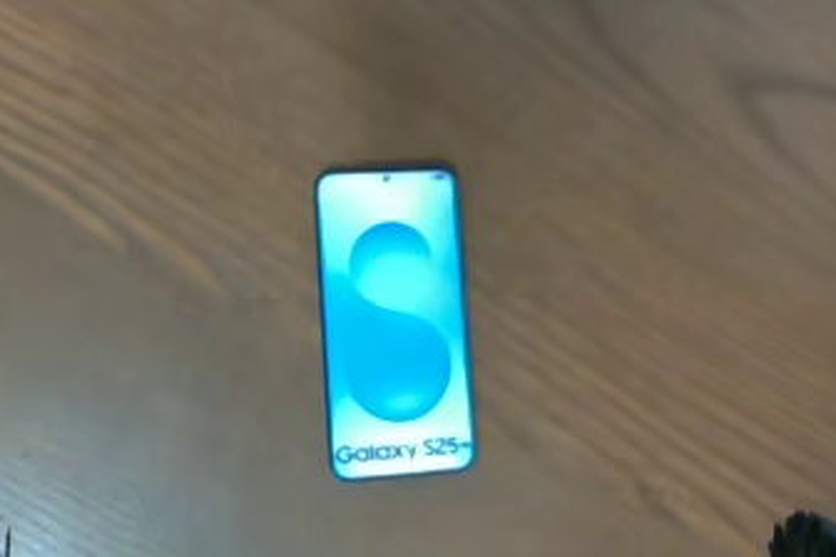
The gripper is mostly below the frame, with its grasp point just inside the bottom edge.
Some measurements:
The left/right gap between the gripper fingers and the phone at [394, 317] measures 0.7 centimeters to the right.
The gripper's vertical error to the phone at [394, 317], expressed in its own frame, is 13.4 centimeters down.
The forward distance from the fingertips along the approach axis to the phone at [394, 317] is 29.5 centimeters.
